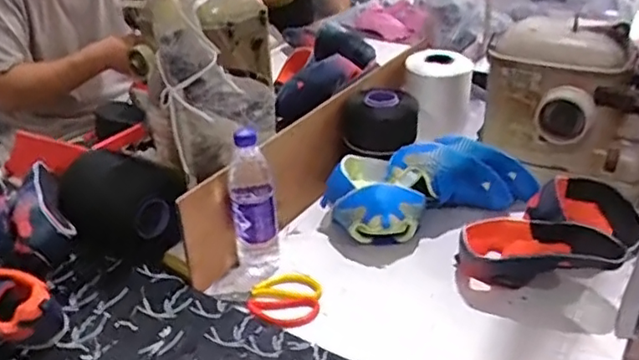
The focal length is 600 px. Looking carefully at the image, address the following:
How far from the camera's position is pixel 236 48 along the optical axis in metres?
1.21

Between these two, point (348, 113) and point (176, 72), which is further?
point (348, 113)

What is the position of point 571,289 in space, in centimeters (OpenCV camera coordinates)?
(35.5, 15.4, 85.1)

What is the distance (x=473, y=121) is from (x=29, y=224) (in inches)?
33.58

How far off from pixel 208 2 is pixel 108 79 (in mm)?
607

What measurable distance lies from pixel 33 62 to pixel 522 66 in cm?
107.2

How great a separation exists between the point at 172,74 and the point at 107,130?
1.544 ft

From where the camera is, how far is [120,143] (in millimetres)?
1032

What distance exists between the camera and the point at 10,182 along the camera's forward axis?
112.4 cm

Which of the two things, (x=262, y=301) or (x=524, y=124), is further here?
(x=524, y=124)

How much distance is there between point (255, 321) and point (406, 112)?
0.45m

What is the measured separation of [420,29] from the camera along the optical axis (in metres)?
1.96

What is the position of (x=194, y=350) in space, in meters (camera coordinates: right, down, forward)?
(-0.153, 0.209, 0.741)

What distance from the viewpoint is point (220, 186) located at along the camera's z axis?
0.84 metres

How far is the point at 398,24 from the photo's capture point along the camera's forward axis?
6.796ft

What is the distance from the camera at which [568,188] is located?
93.7cm

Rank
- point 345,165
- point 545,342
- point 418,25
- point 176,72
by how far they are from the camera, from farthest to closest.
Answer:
1. point 418,25
2. point 345,165
3. point 176,72
4. point 545,342

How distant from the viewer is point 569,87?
95.3cm

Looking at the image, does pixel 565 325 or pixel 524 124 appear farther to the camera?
pixel 524 124

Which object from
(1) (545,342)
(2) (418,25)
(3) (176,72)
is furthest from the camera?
(2) (418,25)

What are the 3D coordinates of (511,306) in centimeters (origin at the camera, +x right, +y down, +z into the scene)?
(26.5, 17.4, 83.3)

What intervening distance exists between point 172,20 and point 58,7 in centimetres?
81.1

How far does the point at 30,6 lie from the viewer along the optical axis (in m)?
1.42
